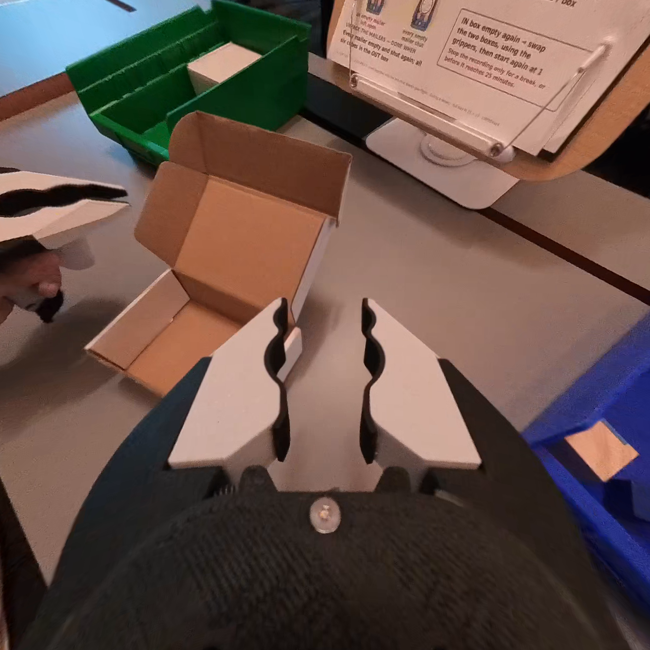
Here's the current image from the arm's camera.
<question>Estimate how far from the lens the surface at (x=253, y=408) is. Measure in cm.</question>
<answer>7.4 cm</answer>
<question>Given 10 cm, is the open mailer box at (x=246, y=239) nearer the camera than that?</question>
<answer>no</answer>
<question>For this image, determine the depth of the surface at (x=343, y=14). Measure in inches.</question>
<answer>12.7 in</answer>
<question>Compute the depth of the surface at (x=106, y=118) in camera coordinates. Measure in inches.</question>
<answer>15.9 in</answer>
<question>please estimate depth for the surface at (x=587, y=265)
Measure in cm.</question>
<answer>33.3 cm</answer>
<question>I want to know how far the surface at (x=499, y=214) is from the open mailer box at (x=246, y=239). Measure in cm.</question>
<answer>34.3 cm</answer>
